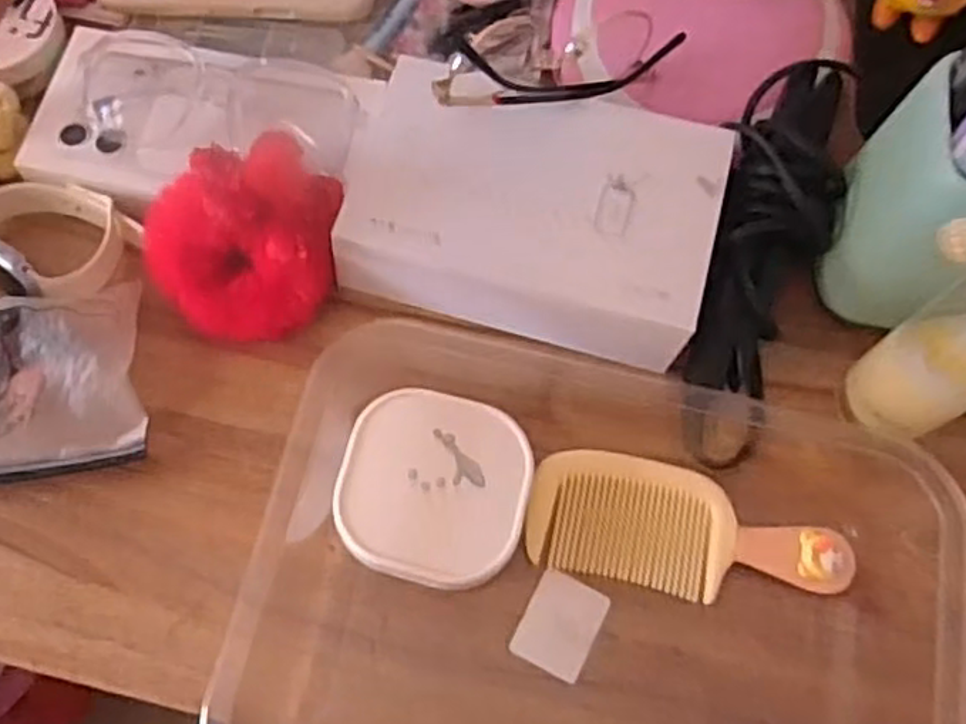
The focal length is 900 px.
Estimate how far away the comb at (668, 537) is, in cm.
38.4
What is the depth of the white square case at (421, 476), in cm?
39.0
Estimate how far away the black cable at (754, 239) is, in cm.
40.9
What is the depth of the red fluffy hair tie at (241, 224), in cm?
40.8
